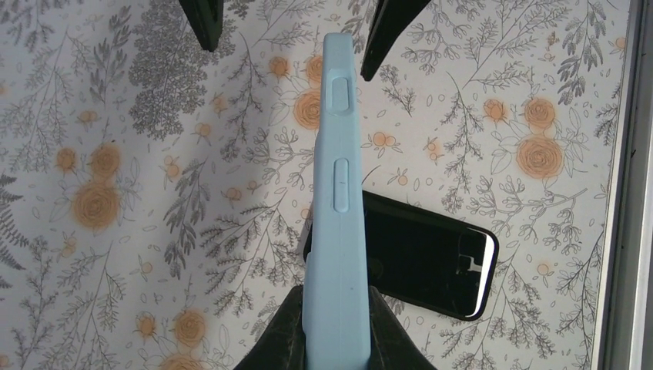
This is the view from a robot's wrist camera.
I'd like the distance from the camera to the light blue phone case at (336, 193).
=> 8 cm
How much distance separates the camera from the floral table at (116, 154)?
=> 31 cm
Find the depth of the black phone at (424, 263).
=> 27 cm
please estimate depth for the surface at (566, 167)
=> 29 cm
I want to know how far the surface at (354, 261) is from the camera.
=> 7 cm
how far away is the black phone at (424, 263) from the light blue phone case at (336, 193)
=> 21 cm
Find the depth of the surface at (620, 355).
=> 26 cm
